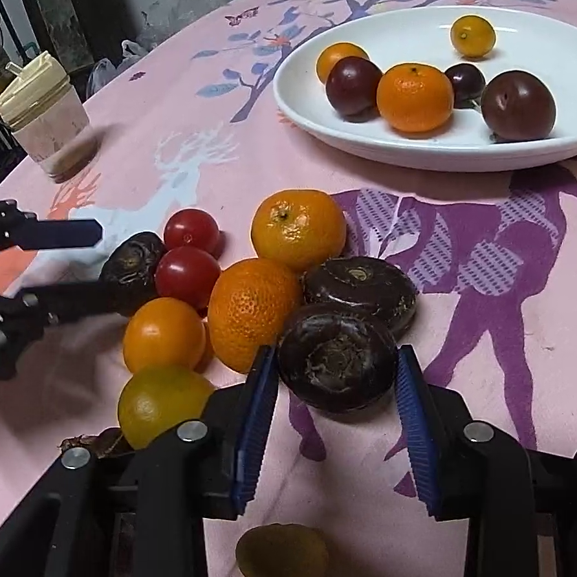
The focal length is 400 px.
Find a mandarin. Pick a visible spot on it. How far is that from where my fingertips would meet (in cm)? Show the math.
Where the fingertips would meet: at (340, 366), depth ≈ 12.9 cm
Mandarin: at (297, 228), depth ≈ 16.6 cm
Ahead = object depth - fingertip depth = 16.6 - 12.9 = 3.7 cm
Right of the fingertips ≈ -1.7 cm
Down from the fingertips ≈ -4.8 cm
Distance = sqrt(ahead^2 + right^2 + down^2) = sqrt(3.7^2 + (-1.7)^2 + (-4.8)^2) = 6.3 cm
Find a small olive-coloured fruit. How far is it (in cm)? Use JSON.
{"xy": [281, 560], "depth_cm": 8.8}
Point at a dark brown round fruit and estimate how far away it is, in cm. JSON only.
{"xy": [336, 356], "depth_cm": 12.1}
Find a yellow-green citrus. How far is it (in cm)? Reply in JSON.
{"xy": [163, 402], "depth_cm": 11.7}
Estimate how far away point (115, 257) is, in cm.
19.4
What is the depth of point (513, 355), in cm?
13.4
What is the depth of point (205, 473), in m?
0.069
